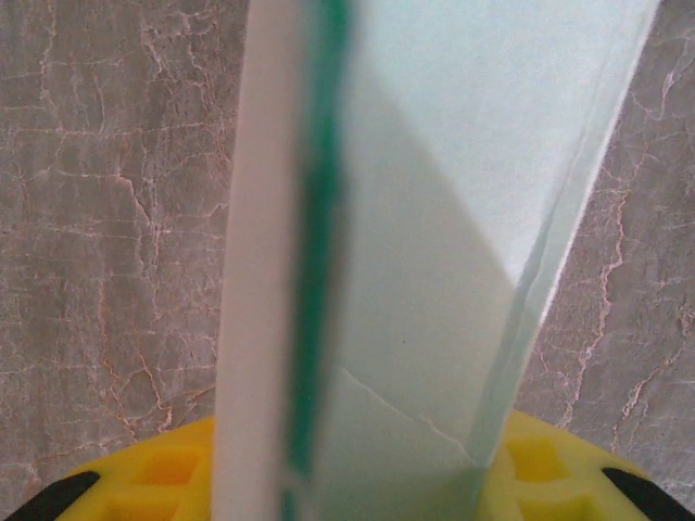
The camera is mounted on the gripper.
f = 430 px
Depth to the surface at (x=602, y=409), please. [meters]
~0.175 meters
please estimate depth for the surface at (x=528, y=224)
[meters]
~0.051 meters
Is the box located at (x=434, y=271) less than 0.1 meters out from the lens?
Yes
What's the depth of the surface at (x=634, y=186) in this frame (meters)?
~0.149 meters
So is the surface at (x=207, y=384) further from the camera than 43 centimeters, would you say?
No
